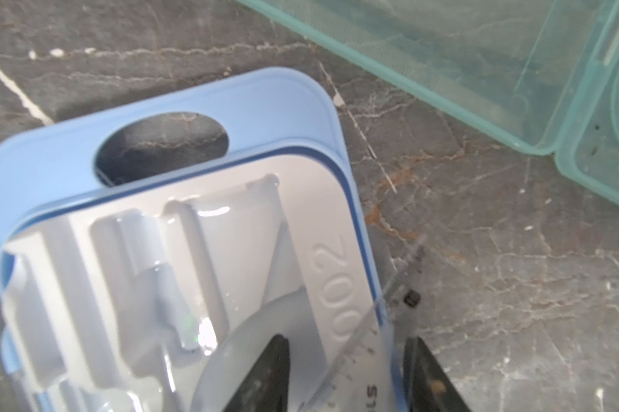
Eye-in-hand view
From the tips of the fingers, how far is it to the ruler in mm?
13 mm

